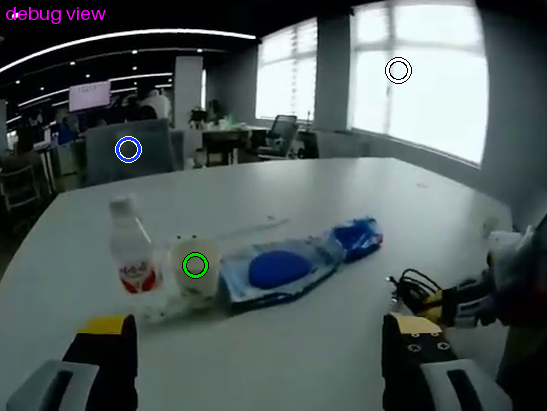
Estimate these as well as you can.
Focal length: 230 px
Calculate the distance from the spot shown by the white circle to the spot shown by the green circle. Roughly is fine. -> 2.52 m
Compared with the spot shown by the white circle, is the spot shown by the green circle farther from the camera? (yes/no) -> No
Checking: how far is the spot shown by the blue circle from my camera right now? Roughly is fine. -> 0.92 m
